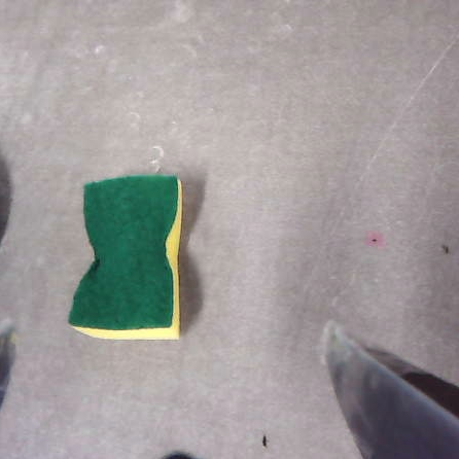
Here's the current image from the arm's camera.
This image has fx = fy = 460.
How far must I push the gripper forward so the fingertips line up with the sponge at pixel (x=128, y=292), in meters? I'd say 0.132 meters.
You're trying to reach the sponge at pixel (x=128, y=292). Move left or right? Left.
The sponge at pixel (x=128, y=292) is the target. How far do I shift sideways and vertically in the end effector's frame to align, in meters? You'd move 0.026 meters left and 0.054 meters down.
